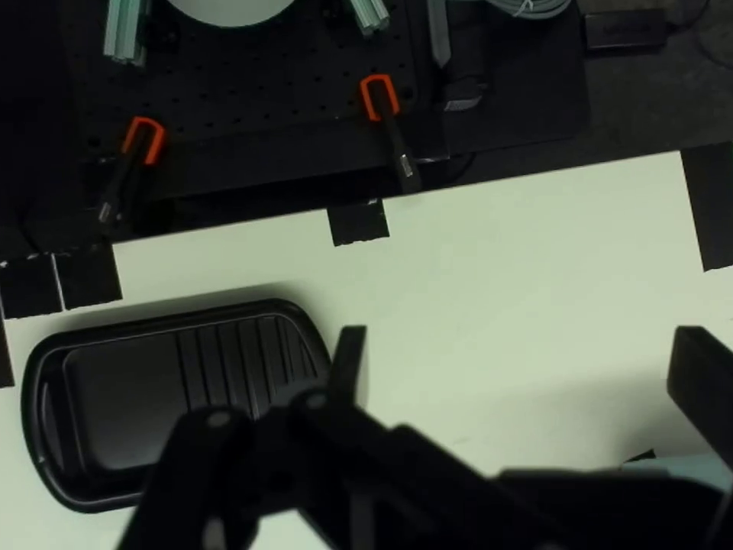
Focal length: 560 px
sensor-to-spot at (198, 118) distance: 516 millimetres.
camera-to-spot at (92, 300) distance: 510 millimetres.
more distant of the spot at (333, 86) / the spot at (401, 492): The spot at (333, 86).
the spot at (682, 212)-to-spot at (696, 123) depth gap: 658 millimetres.
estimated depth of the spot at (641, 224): 498 millimetres.
